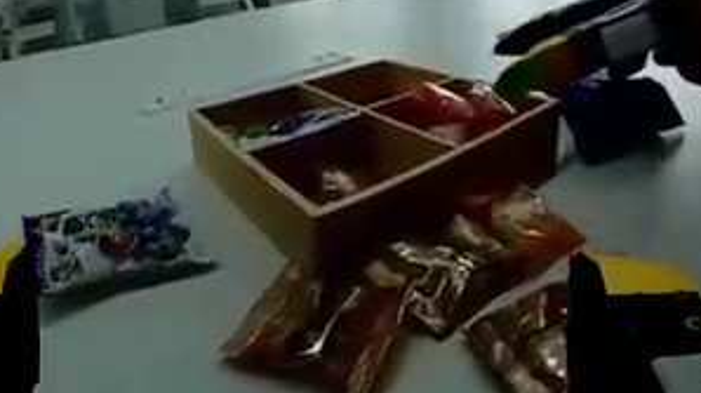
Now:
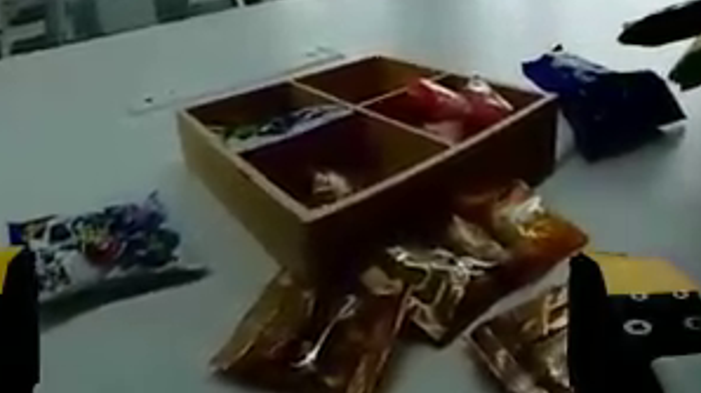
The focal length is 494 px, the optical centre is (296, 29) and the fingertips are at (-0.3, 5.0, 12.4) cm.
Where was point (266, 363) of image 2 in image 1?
[273, 350]
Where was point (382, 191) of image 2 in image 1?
[386, 190]
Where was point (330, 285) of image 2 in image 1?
[335, 279]
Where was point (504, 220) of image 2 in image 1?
[505, 219]
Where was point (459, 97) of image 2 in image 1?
[463, 100]
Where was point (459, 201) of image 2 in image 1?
[462, 200]
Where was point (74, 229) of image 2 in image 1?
[87, 222]
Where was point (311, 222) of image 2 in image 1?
[318, 218]
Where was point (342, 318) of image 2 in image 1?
[346, 309]
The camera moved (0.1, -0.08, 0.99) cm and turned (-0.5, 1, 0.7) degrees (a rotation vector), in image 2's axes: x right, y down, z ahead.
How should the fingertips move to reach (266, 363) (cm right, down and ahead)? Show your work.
Same point in image 1: (273, 350)
Lens distortion: too large to triangulate
Depth ≈ 16.3 cm
Right of the camera ≈ -1.2 cm
Down from the camera ≈ 13.2 cm
From the fingertips = (right, down, depth) - fingertips = (-1.2, 13.2, 16.3) - (-0.3, 5.0, 12.4) = (-0.9, 8.2, 3.9) cm
Between the fingers? no
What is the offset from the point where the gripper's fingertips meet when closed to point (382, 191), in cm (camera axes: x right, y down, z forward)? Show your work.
Same point in image 1: (386, 190)
Lens distortion: small
With the camera's turn undone = (386, 190) rotated by (0.5, -1, -0.7) degrees = (379, 184)
Disparity in y = 184 - 191 = -7 px, too small to triangulate
Depth ≈ 22.8 cm
Right of the camera ≈ 4.1 cm
Down from the camera ≈ 7.8 cm
From the fingertips = (right, down, depth) - fingertips = (4.1, 7.8, 22.8) - (-0.3, 5.0, 12.4) = (4.4, 2.8, 10.4) cm
Between the fingers? no
